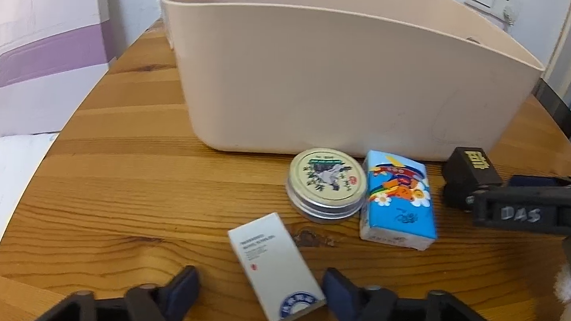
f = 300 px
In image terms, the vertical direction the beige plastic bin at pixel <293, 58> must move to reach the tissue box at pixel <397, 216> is down.
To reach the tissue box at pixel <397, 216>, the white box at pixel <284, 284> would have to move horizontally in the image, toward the right.
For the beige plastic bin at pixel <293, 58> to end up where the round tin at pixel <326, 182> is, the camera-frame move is 2.4 cm to the right, 6.4 cm down and 3.8 cm forward.
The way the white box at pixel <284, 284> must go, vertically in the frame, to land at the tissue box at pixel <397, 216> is up.
